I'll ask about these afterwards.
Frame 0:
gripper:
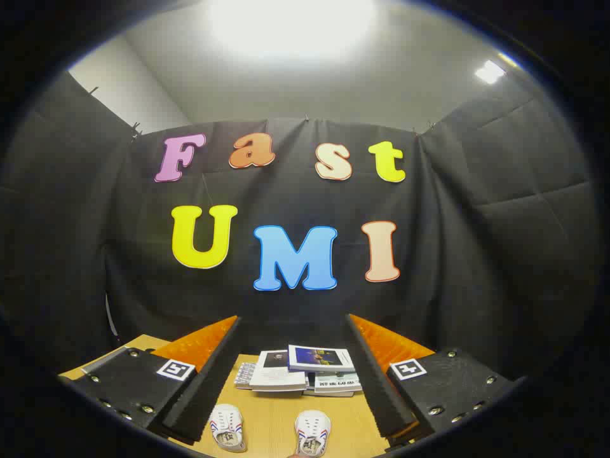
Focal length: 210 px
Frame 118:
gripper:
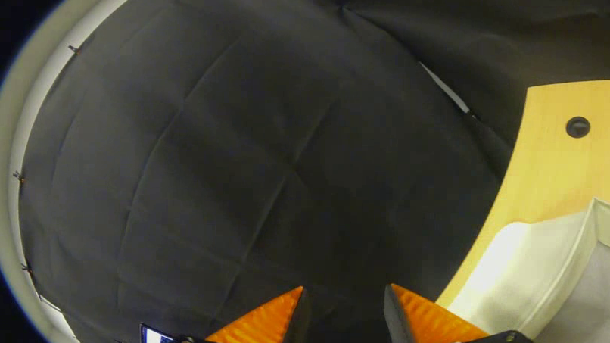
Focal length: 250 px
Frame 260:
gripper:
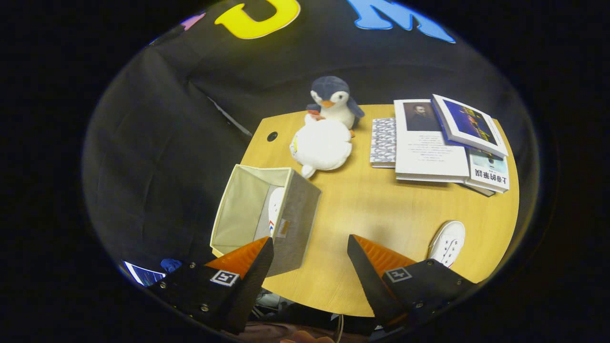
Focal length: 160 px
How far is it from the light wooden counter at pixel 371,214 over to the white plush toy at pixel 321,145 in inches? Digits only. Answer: 9.2
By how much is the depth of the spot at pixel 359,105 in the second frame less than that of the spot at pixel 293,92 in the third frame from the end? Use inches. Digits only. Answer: 59.5
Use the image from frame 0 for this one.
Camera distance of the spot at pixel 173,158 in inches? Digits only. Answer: 39.2
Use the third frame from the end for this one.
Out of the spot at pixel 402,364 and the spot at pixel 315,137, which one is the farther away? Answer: spot at pixel 315,137
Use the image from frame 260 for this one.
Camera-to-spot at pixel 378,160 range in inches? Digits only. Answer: 14.1
